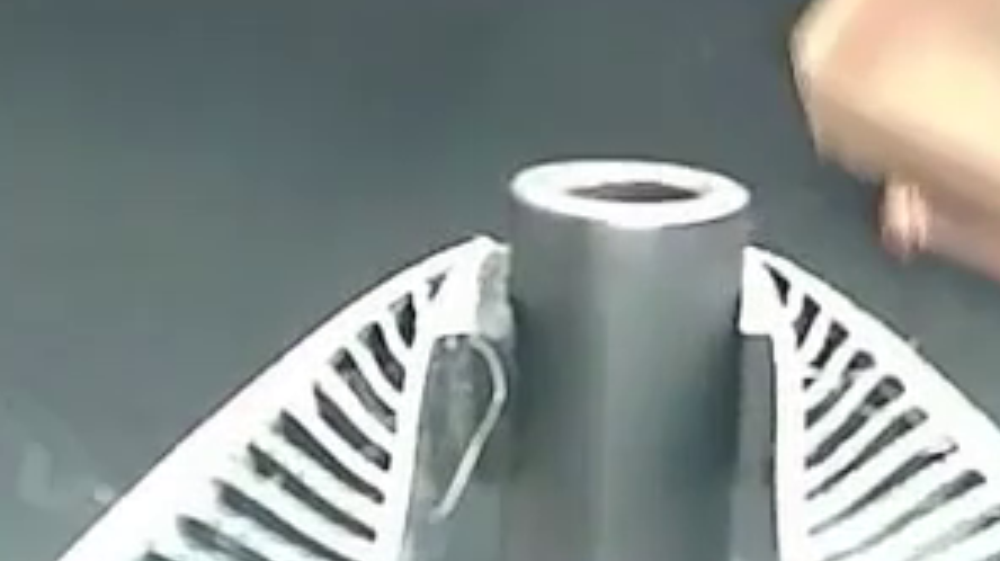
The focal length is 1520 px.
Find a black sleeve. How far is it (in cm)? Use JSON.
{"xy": [623, 420], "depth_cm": 12.5}
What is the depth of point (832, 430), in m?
0.11
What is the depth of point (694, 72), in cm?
48.2
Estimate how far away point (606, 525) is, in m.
0.13
